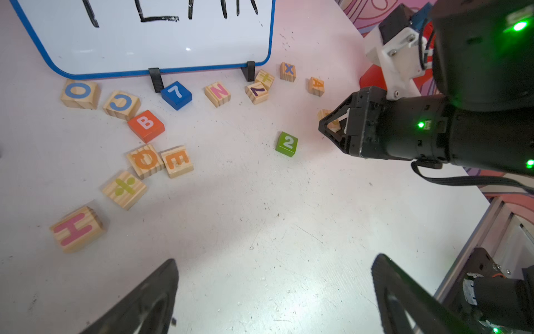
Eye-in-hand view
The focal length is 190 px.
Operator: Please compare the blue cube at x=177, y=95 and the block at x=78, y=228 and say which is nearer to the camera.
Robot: the block
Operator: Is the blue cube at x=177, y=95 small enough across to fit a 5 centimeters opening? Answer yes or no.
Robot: yes
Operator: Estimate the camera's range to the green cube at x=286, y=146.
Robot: 30 centimeters
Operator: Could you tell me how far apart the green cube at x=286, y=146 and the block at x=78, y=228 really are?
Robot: 26 centimeters
